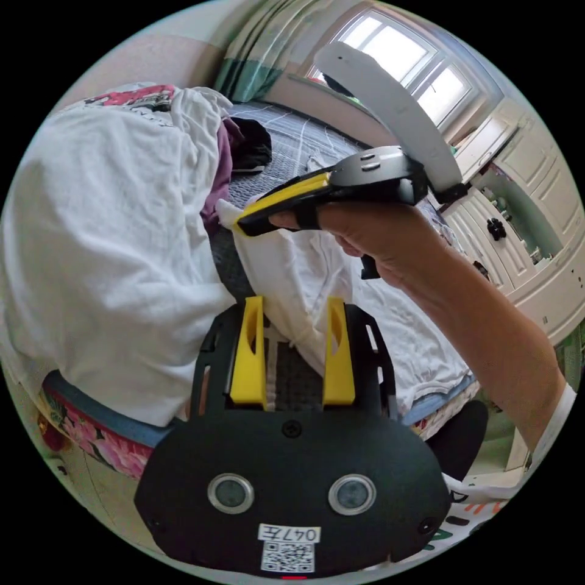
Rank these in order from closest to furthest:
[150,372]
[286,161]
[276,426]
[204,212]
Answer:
[276,426]
[150,372]
[204,212]
[286,161]

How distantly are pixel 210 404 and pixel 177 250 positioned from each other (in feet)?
0.440

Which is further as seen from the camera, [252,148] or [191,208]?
[252,148]

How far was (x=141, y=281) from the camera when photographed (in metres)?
0.086

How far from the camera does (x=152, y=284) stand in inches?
3.66

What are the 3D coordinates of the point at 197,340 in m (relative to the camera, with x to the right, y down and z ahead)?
(-0.076, 0.034, 0.121)

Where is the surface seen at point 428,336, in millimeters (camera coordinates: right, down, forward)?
(313, 89, 323)

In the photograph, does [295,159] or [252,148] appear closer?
[252,148]

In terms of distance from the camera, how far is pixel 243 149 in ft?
0.936

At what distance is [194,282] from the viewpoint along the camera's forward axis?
0.490 feet

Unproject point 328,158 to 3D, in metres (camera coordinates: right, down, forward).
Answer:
(0.148, -0.611, 0.603)

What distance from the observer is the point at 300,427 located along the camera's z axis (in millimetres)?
47

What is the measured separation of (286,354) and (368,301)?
176mm

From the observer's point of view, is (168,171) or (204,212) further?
(204,212)

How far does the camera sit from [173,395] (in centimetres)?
10.5

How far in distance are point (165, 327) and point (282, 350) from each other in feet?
0.394

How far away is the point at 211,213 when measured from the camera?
0.197 metres

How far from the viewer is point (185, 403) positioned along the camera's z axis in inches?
4.28

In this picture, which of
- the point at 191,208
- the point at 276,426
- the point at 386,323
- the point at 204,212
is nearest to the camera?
the point at 276,426

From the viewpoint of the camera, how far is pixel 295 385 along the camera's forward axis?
6.75 inches

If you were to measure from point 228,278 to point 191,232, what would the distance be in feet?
0.221

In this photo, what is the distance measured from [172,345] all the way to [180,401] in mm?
50

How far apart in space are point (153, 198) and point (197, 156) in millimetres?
101
